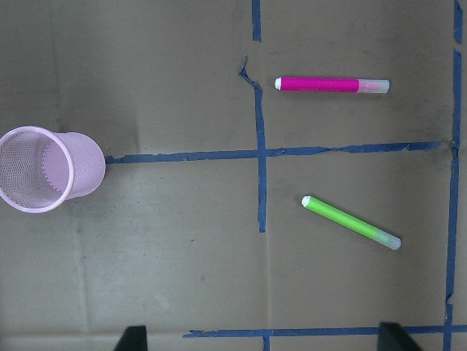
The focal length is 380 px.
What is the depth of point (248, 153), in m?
0.474
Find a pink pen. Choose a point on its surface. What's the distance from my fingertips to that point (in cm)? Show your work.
Where the fingertips would meet: pixel (260, 335), depth ~ 16.0 cm
Pink pen: pixel (332, 84), depth ~ 44.8 cm
Forward = object depth - fingertip depth = 44.8 - 16.0 = 28.8 cm
Right of the fingertips ~ 10.5 cm
Down from the fingertips ~ -18.9 cm
Total distance = sqrt(forward**2 + right**2 + down**2) = sqrt(28.8**2 + 10.5**2 + (-18.9)**2) = 36.0 cm
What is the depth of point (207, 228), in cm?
48.9
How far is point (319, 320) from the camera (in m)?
0.499
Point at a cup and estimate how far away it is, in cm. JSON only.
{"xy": [47, 169], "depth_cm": 48.0}
